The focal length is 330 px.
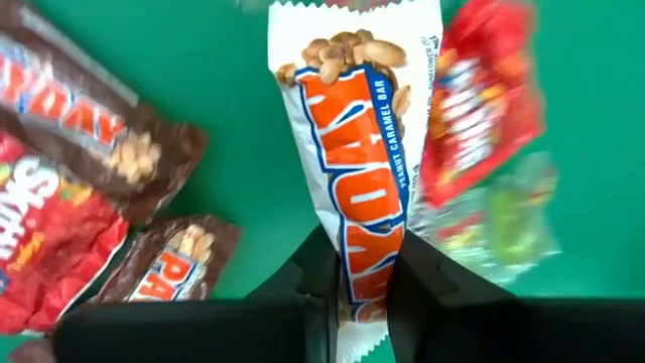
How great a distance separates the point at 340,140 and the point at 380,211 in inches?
0.70

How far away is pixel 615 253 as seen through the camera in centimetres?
18.8

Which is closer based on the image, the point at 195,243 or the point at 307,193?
the point at 195,243

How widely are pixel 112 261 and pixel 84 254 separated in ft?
0.034

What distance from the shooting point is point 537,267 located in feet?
0.592

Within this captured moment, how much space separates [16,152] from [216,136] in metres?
0.069

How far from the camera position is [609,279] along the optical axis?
0.192 m

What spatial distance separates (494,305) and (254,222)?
117 millimetres

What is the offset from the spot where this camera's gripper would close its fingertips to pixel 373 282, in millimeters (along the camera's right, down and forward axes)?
(2, 6, -29)

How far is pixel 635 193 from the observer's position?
0.593ft

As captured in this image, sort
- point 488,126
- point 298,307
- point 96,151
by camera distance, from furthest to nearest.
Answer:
point 488,126, point 96,151, point 298,307

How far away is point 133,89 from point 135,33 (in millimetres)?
21

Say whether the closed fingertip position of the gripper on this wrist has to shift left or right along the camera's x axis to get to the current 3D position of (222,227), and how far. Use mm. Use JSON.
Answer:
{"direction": "left", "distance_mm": 50}

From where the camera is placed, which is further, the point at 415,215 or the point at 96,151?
the point at 415,215

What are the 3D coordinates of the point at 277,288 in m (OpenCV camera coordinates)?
(-0.008, 0.020, 0.061)

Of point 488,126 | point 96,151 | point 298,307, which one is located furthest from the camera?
point 488,126

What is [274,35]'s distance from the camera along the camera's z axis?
2.70 inches

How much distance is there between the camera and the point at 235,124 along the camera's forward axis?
0.137 meters

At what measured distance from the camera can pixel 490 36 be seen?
5.08 inches

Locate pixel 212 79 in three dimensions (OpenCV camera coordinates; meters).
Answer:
(-0.044, -0.041, 0.132)

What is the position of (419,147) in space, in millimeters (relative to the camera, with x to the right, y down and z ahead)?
(23, -8, 75)

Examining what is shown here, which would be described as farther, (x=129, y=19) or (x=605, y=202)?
(x=605, y=202)

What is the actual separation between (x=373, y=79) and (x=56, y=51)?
106mm

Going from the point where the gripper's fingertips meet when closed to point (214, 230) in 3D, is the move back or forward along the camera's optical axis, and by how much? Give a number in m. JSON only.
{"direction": "forward", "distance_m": 0.019}

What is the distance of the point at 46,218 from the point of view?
0.402 feet

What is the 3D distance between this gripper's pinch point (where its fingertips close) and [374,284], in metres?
0.030

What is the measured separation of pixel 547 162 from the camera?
0.167 metres
